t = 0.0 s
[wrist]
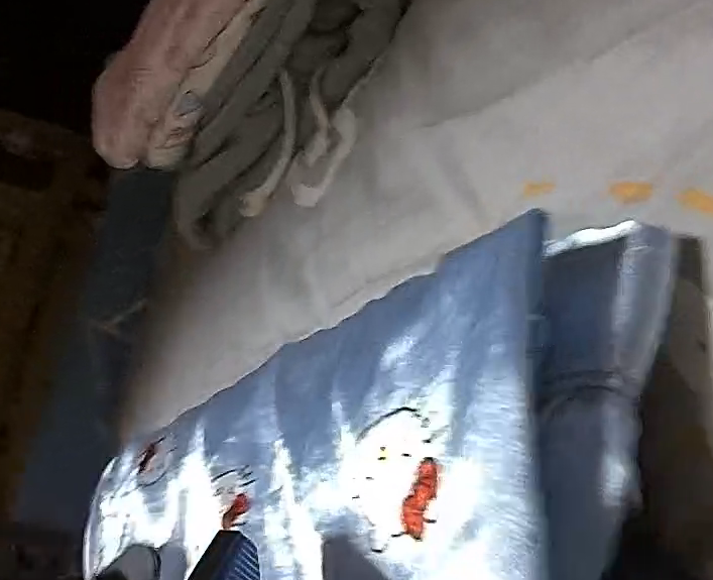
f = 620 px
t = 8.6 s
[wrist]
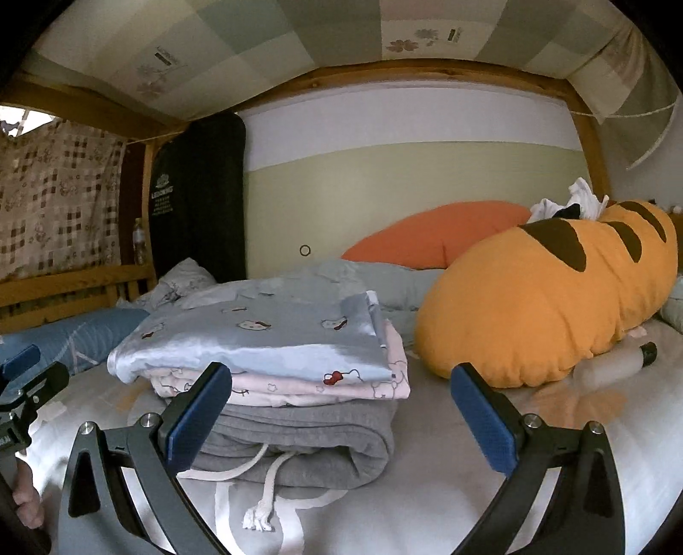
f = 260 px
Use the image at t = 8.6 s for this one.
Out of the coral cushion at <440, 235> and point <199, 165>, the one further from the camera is point <199, 165>.
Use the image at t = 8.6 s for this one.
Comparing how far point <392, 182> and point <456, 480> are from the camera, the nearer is point <456, 480>.
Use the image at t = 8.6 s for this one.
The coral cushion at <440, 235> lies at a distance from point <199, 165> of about 888 millimeters.
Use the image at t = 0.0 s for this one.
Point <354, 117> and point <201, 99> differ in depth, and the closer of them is point <354, 117>.
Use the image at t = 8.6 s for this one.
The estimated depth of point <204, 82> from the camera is 568 millimeters.
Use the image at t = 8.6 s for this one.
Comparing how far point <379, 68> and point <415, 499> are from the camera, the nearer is point <415, 499>.
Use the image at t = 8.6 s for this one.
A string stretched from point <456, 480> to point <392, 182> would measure 862 millimeters.
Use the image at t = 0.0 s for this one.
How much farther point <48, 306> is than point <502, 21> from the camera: 964 millimeters.
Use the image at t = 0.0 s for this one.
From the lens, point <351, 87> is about 350 millimeters away.
